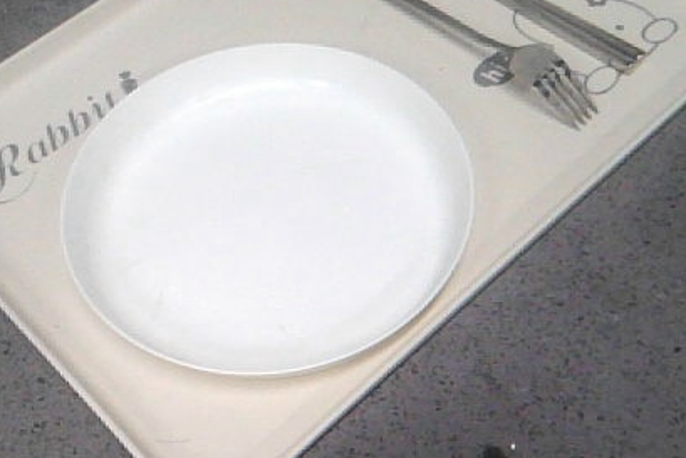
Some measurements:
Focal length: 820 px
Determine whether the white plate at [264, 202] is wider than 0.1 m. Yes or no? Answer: Yes.
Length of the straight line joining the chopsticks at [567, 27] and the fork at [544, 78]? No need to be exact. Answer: Approximately 0.04 m.
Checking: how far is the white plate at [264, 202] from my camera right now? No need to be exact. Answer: Approximately 0.39 m.
